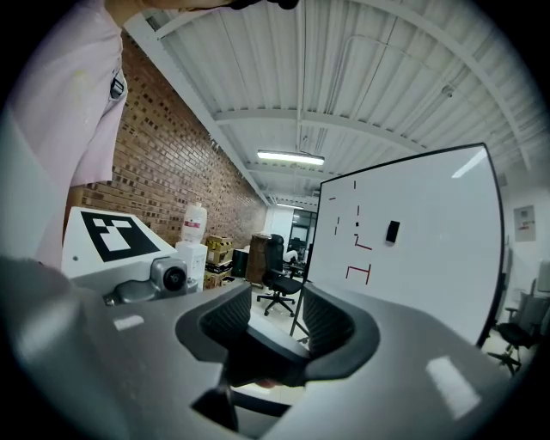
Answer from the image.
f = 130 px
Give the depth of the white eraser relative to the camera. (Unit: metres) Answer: Not in frame.
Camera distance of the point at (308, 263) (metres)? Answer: Roughly 1.10 meters.
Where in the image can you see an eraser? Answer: (392, 232)
